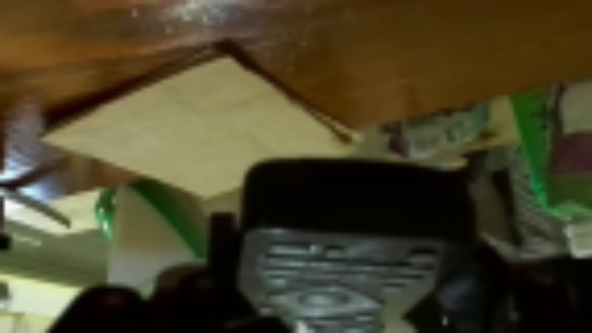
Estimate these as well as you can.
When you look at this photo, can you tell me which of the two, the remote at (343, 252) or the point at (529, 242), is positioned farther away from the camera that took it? point at (529, 242)
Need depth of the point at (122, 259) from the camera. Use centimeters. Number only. 59.9
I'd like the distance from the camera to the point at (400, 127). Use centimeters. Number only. 70.4
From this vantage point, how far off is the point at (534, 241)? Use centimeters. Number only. 213.8
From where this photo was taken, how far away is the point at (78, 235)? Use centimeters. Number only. 159.0
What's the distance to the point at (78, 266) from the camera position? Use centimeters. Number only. 155.6
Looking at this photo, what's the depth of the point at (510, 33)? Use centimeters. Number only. 30.1
